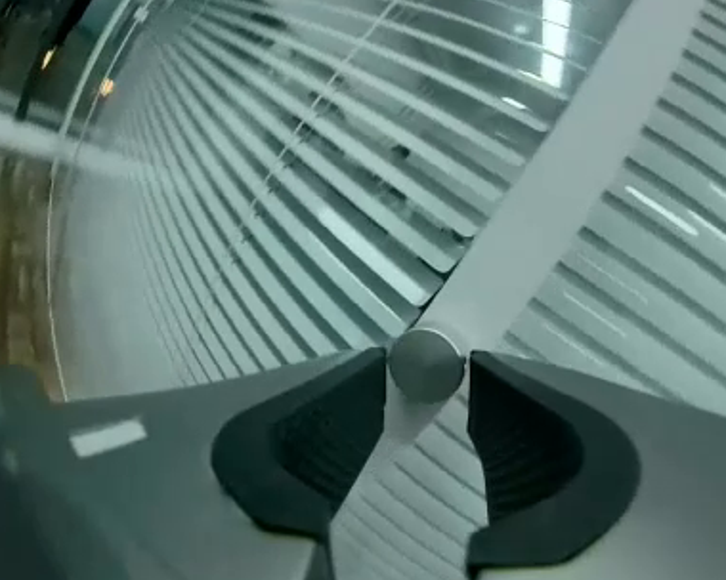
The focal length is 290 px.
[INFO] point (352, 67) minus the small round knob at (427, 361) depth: 6 cm
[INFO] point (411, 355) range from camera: 12 cm
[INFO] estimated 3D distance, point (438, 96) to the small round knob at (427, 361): 15 cm
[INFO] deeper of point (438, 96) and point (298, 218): point (298, 218)
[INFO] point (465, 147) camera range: 14 cm
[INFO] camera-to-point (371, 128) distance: 17 cm
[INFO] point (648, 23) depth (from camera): 5 cm
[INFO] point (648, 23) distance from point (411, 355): 18 cm
